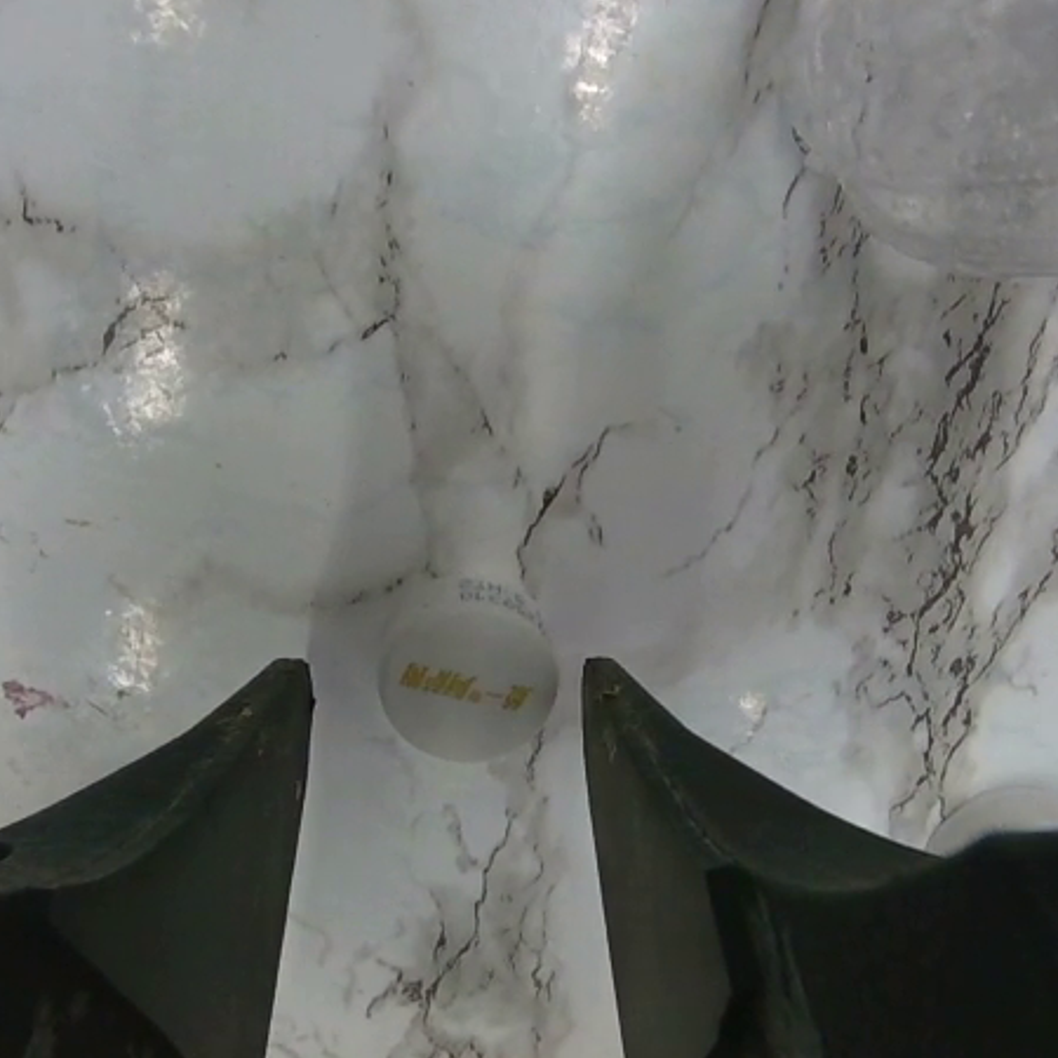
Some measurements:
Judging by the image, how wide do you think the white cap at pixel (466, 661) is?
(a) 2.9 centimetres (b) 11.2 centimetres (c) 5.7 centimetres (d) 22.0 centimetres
(a)
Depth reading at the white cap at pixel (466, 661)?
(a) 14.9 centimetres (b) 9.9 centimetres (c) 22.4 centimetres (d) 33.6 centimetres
(a)
